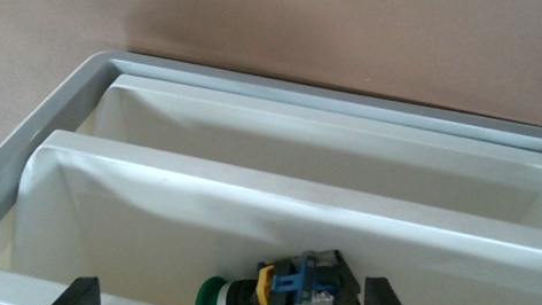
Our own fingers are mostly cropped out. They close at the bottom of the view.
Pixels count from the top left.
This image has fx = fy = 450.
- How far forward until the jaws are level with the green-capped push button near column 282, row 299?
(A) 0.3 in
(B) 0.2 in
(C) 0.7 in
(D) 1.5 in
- D
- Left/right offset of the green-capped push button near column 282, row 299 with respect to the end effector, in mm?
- right: 20 mm
